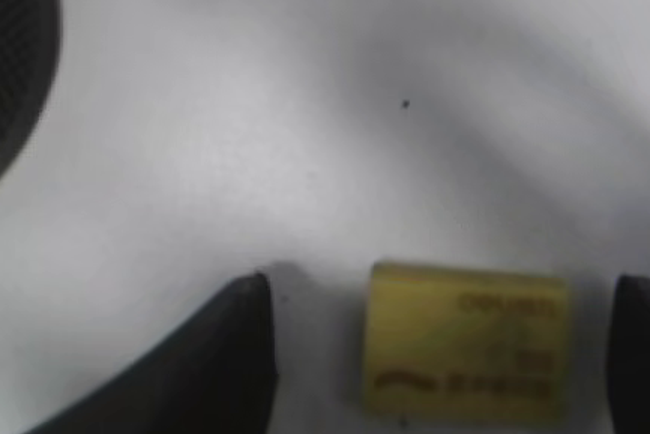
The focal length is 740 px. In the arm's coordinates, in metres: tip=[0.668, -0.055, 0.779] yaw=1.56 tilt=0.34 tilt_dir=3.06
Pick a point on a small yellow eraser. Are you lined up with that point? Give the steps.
Small yellow eraser: pixel (463, 341)
Going straight down, the gripper lands at: (439, 347)
Error right in the picture ~ 0.003 m
Error up in the picture ~ 0.002 m
Picture right, in the arm's axes = (cos(yaw), sin(yaw)) = (cos(1.56), sin(1.56)) = (0.011, 1.000)
Picture up, in the arm's axes = (-sin(yaw), cos(yaw)) = (-1.000, 0.011)
Move = error right * picture right + error up * picture up = 0.003 * (0.011, 1.000) + 0.002 * (-1.000, 0.011) = (-0.002, 0.003) m
Target = tip + move = (0.668, -0.055) + (-0.002, 0.003) = (0.666, -0.052) m
Distance to move = sqrt((-0.002)**2 + 0.003**2) = 0.004 m
Lined up (within 0.02 m)? 0.004 < 0.02, so yes
